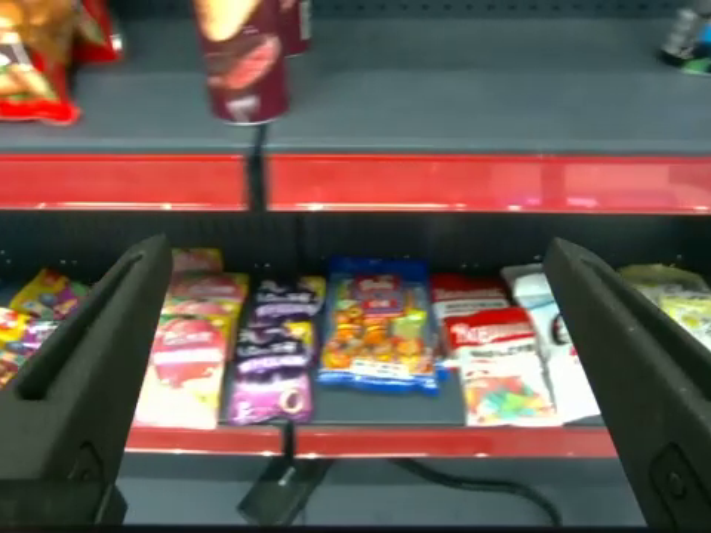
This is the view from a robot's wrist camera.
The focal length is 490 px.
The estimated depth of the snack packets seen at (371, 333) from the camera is 70 centimetres.
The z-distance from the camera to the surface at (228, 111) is 37 centimetres.
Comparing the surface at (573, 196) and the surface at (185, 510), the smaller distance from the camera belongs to the surface at (573, 196).
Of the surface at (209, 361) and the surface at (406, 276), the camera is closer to the surface at (209, 361).
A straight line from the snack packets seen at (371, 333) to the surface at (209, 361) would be 23 centimetres long.
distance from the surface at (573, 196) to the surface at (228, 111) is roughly 26 centimetres
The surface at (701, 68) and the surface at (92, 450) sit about 56 centimetres from each other.
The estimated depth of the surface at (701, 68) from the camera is 46 centimetres.
